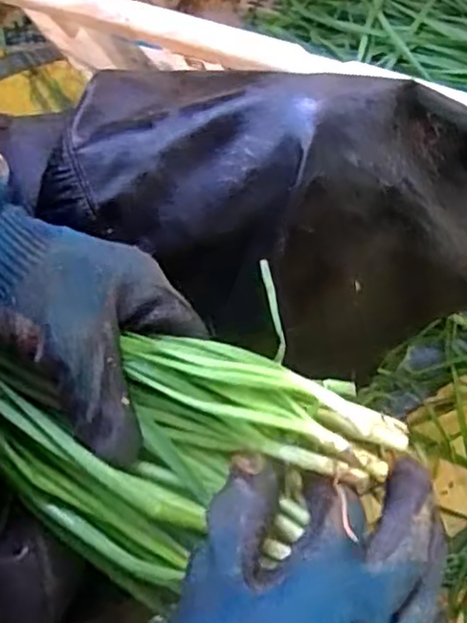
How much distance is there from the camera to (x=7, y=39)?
658mm

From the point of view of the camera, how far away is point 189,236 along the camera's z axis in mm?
393

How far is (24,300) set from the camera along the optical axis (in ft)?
1.032

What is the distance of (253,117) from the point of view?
0.376 metres

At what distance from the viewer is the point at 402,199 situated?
1.314ft

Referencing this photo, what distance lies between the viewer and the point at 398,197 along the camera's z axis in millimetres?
397

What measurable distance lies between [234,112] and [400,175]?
0.355 ft

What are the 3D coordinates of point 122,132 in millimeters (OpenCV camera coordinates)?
(-63, -105, 392)

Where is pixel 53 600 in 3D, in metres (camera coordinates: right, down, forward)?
(-0.081, 0.132, 0.372)

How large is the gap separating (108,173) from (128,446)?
0.149 m

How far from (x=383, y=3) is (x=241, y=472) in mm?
694

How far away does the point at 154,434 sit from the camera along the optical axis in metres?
0.349

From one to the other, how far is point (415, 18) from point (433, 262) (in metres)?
0.450

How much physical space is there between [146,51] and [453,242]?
1.058 feet

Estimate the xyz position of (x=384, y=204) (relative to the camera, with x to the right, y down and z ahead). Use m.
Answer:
(0.091, -0.065, 0.395)

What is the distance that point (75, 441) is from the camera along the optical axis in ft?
1.103

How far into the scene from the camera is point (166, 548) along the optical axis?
335mm
